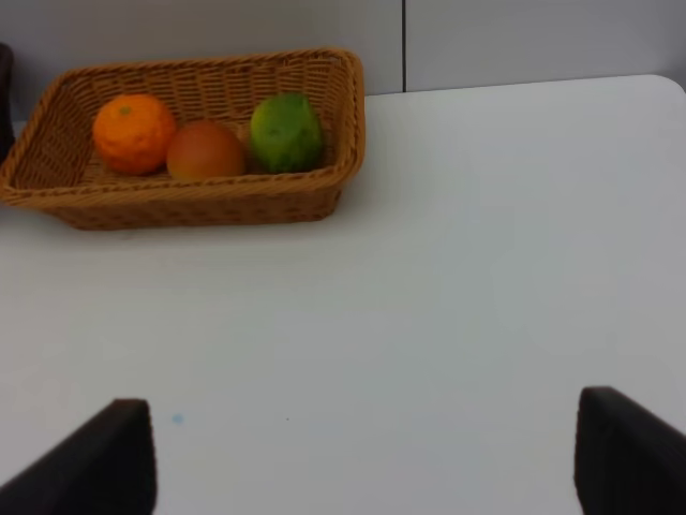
Q: Is the spot at [637, 211] further back in the scene than the spot at [318, 403]? Answer in JSON.
A: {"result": true}
Q: What depth would a depth sensor at the camera report for the spot at [23, 343], in meters? Answer in JSON.
A: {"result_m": 0.487}
Q: In this image, is the spot at [521, 239] over 0.28 metres away from the camera? Answer in JSON.
A: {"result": true}
Q: Which is the far one, the spot at [31, 279] or the spot at [664, 346]? Answer in JSON.
A: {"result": "spot at [31, 279]"}
Q: For this image, determine the depth of the spot at [551, 188]. Answer in meters. Answer in JSON.
A: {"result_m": 0.548}
